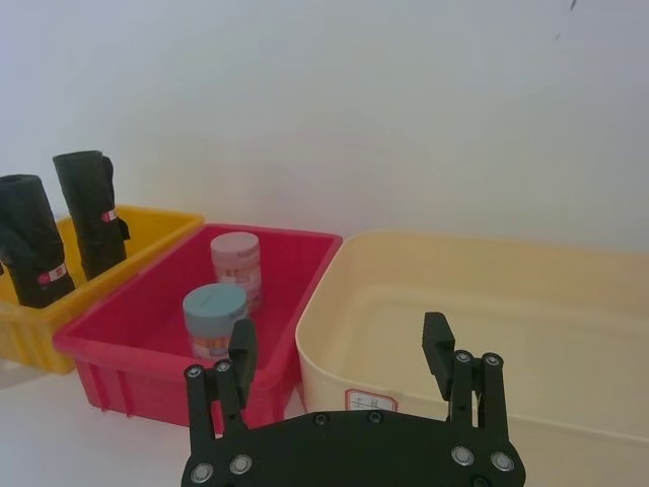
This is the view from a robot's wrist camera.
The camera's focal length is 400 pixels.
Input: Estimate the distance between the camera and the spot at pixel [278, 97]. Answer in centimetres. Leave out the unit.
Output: 49.0
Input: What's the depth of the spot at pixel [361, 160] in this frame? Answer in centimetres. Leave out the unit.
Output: 49.1
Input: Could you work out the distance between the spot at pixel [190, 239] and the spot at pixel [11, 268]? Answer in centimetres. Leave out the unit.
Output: 16.2
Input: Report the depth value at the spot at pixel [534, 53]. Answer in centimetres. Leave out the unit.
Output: 37.9
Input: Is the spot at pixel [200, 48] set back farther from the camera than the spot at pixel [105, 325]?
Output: Yes.
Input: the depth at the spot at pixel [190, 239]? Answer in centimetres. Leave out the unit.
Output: 45.0
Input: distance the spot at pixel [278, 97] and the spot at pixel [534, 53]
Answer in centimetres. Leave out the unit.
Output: 28.2
